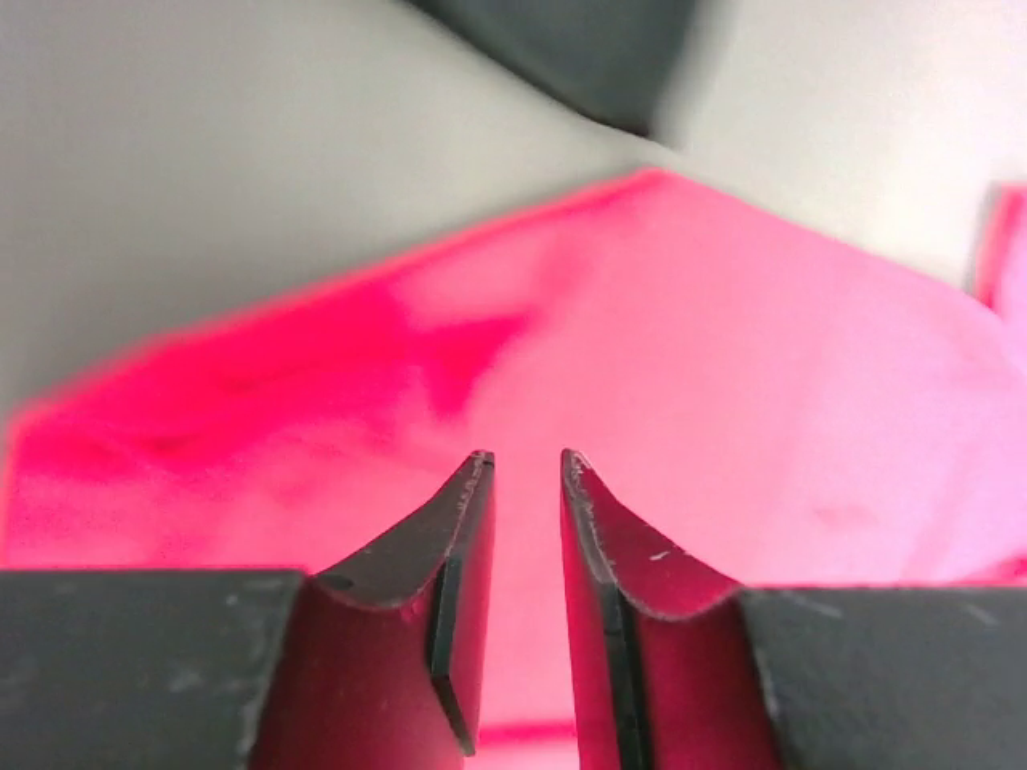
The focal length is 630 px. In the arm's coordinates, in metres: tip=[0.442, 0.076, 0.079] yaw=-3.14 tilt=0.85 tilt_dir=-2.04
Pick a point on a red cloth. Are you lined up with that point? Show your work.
Red cloth: at (804, 408)
Spot straight below the gripper: (442, 422)
Gap right in the picture ≈ 0.170 m
Gap up in the picture ≈ -0.010 m (as if seen from straight overhead; perspective puts the point's pixel above the landing spot)
Picture right, in the arm's axes = (cos(yaw), sin(yaw)) = (cos(-3.14), sin(-3.14)) = (-1.000, -0.002)
Picture up, in the arm's axes = (-sin(yaw), cos(yaw)) = (0.002, -1.000)
Move = gap right × picture right + gap up × picture up = 0.170 × (-1.000, -0.002) + (-0.010) × (0.002, -1.000) = (-0.170, 0.010) m
Target = tip + move = (0.442, 0.076) + (-0.170, 0.010) = (0.272, 0.086) m
Distance to move = √((-0.170)² + 0.010²) = 0.170 m
Lined up (within 0.02 m)? 0.170 ≥ 0.02, so no
